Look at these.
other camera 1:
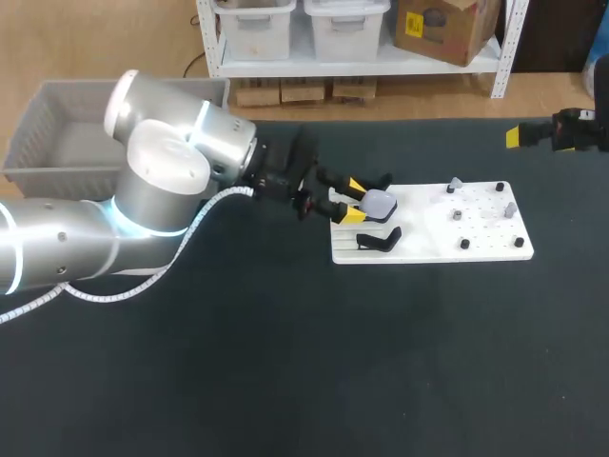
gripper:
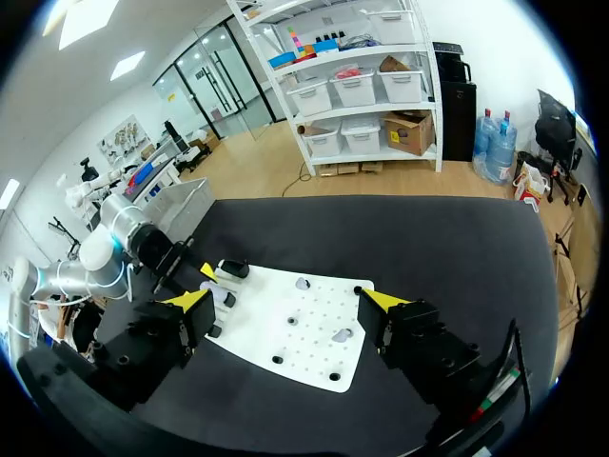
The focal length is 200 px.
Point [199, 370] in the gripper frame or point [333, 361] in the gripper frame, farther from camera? point [199, 370] in the gripper frame
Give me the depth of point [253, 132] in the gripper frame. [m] 3.490 m
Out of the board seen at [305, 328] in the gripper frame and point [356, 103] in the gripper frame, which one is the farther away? point [356, 103] in the gripper frame
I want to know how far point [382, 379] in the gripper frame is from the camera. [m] 0.168 m
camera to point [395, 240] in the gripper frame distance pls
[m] 0.292 m
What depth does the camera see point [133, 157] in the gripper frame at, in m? 3.230 m
